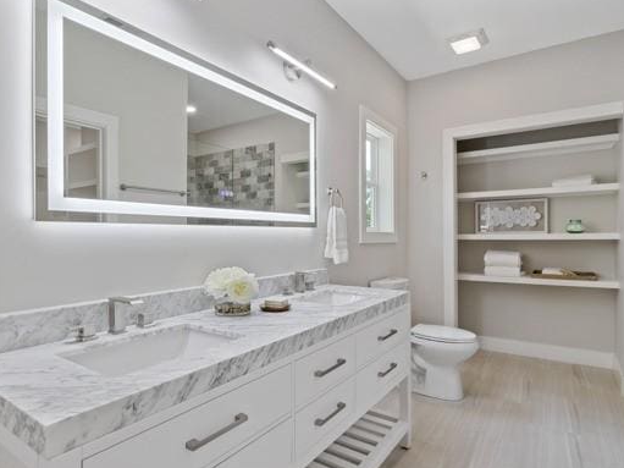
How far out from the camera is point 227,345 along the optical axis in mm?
1037

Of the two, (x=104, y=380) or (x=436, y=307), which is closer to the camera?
(x=104, y=380)

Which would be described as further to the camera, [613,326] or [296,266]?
[613,326]

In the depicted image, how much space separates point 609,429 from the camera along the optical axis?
7.40 ft

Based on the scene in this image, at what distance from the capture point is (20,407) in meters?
0.66

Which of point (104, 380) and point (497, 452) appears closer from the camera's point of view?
point (104, 380)

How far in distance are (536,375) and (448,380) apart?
951 mm

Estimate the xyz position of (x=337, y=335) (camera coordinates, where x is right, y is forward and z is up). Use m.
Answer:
(0.09, 1.40, -0.36)

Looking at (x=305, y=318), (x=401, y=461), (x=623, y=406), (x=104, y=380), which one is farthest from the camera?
(x=623, y=406)

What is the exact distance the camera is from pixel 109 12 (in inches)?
49.9

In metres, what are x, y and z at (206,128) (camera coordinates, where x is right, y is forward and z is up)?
(-0.44, 1.62, 0.44)

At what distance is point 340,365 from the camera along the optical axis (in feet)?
4.63

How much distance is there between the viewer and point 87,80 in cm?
120

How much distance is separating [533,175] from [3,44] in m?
3.81

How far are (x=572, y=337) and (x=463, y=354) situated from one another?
1.52m

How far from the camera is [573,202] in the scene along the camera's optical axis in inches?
134

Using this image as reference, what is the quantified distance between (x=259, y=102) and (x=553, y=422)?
248 centimetres

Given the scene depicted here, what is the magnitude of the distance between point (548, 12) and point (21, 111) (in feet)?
10.3

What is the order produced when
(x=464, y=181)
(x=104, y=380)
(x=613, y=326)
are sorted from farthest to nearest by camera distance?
1. (x=464, y=181)
2. (x=613, y=326)
3. (x=104, y=380)

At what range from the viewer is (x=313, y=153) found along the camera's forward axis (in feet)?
7.52

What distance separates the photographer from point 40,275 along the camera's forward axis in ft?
3.54

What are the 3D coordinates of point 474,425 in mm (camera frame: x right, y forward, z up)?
(951, 2294, -1124)

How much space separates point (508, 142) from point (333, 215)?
7.68 ft
